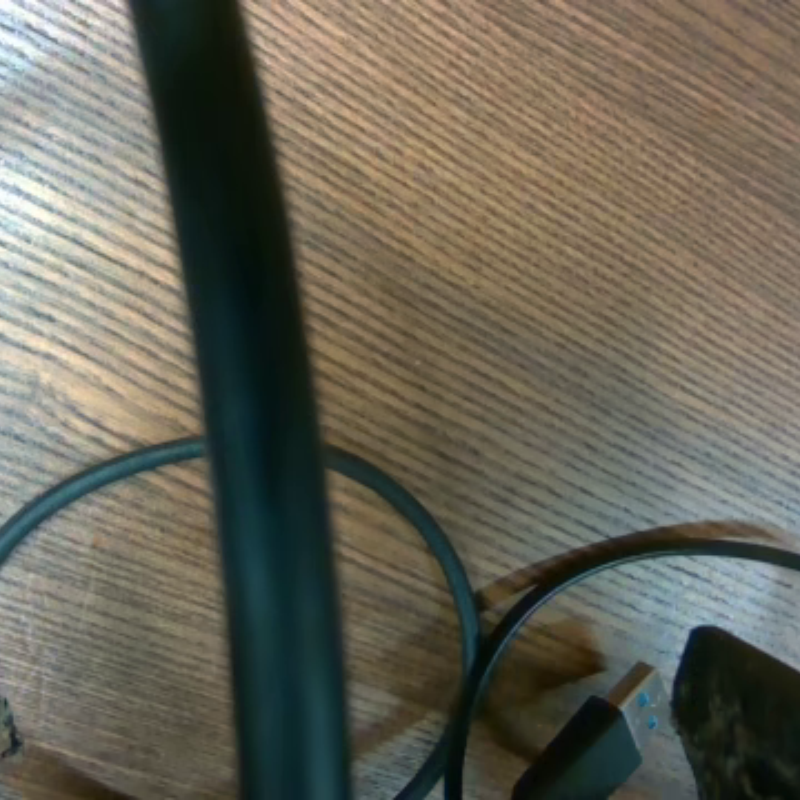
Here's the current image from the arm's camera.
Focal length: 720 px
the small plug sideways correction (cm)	right: 5.1
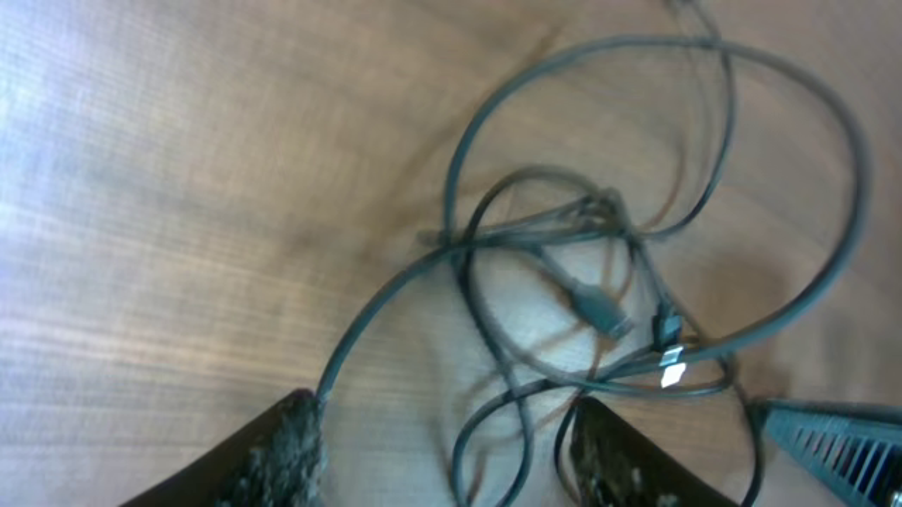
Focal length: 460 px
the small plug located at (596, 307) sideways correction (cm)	right: 7.1
